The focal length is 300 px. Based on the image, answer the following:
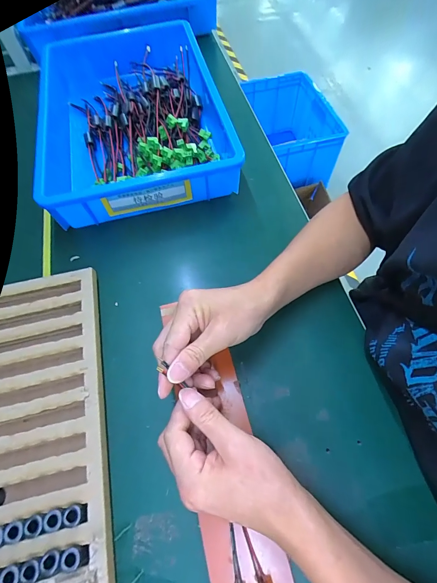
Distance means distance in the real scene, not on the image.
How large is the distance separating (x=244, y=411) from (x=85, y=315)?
0.734 feet

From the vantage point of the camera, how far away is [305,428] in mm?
335

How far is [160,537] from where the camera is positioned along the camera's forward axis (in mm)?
296

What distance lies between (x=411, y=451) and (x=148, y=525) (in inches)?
10.98

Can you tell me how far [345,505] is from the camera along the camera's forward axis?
297mm

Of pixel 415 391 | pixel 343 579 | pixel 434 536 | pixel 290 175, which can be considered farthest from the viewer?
pixel 290 175

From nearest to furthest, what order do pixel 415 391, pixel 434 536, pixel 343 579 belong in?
pixel 343 579, pixel 415 391, pixel 434 536

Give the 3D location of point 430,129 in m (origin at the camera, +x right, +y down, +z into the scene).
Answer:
(0.202, -0.155, 0.289)

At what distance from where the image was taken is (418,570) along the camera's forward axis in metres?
0.275

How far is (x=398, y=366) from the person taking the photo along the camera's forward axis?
0.947ft

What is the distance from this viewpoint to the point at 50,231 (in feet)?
1.494

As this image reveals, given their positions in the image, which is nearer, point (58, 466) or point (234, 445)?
point (234, 445)

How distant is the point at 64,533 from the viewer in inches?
10.85

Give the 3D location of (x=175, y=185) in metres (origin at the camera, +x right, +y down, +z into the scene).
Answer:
(-0.063, -0.155, 0.443)

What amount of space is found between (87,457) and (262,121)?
127.5cm

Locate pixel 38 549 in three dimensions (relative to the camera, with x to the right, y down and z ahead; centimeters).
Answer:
(-16.2, 23.1, 27.2)

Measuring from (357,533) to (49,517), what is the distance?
28.6cm

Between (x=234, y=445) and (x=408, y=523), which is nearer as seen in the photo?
(x=234, y=445)

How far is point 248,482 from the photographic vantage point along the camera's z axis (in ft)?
0.772

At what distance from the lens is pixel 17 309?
1.294ft

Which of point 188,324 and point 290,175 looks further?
point 290,175

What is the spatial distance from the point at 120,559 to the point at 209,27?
998 mm

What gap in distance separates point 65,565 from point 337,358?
0.335 m
